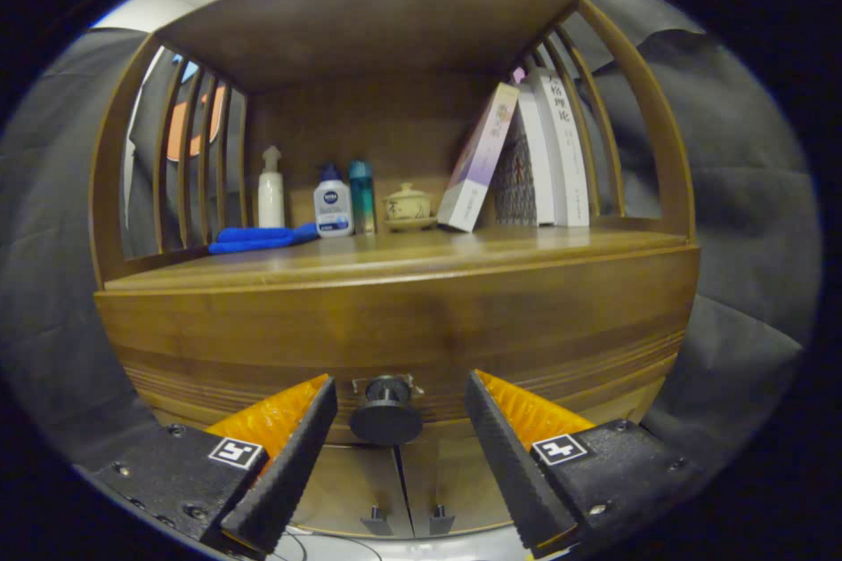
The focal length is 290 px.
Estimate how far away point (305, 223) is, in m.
0.524
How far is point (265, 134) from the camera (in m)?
0.487
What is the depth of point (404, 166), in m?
0.509
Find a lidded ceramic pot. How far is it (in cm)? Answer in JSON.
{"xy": [408, 204], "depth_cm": 43.6}
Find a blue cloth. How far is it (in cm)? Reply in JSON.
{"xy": [259, 238], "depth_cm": 37.8}
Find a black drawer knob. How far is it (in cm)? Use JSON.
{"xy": [386, 411], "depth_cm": 12.6}
